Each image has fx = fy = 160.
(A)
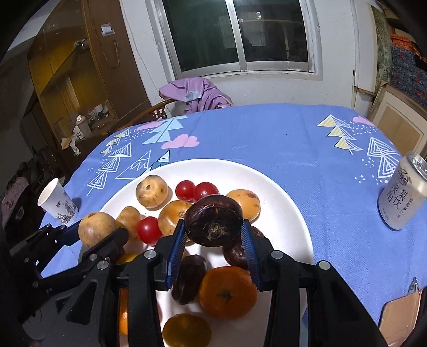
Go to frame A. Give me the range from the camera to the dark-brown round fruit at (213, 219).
109 mm.
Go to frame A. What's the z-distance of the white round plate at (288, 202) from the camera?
147 mm.
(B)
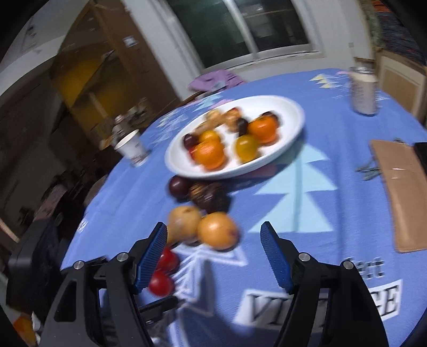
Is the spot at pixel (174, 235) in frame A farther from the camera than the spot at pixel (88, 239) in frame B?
Nope.
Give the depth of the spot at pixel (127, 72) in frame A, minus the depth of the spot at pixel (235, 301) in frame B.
786 mm.
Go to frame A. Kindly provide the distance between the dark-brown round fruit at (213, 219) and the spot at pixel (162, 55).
1373 mm.
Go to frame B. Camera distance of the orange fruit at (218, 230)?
153 mm.
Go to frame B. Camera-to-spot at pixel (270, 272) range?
130 mm.
